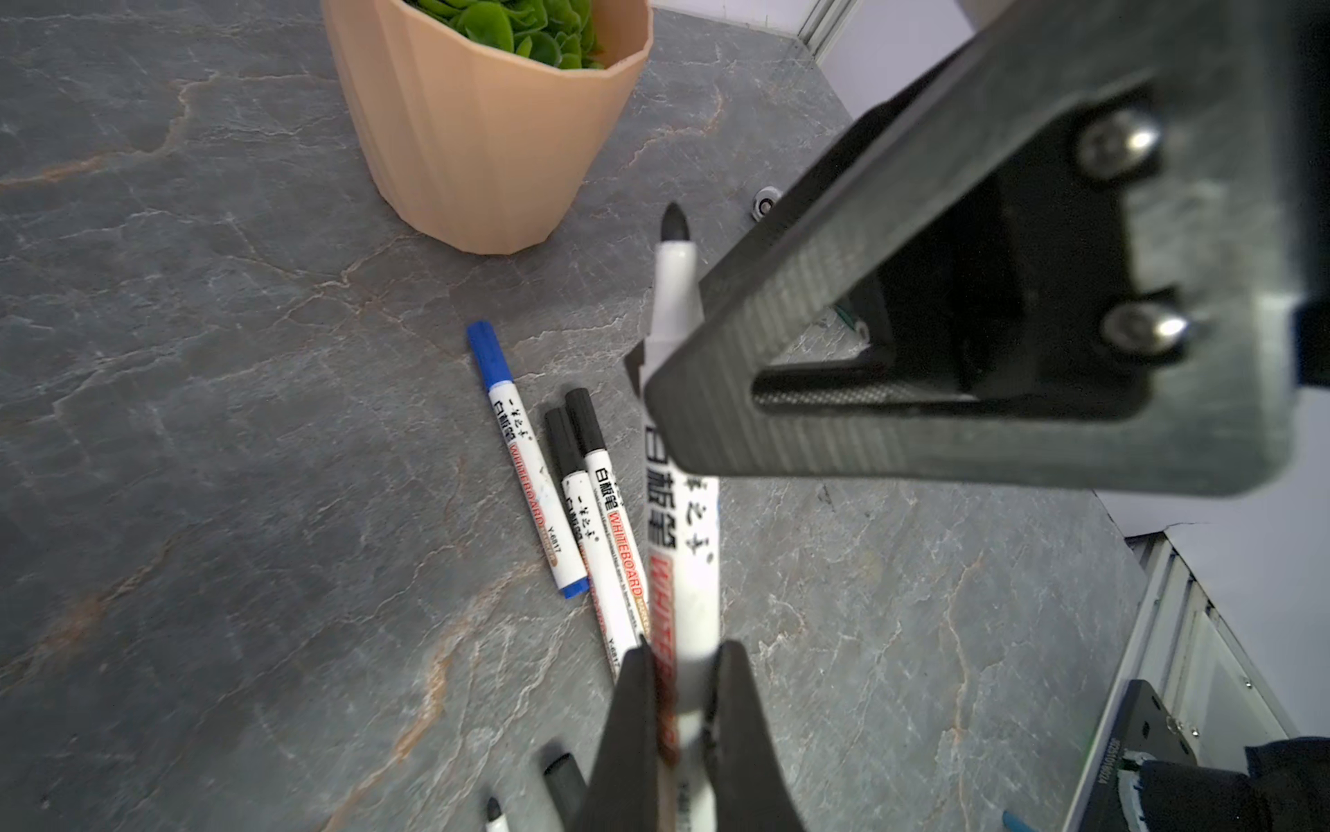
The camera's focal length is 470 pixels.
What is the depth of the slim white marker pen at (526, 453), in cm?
22.1
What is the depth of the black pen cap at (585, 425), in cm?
24.2
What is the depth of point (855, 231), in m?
0.059
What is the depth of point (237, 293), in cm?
21.0
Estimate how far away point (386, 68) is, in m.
0.174
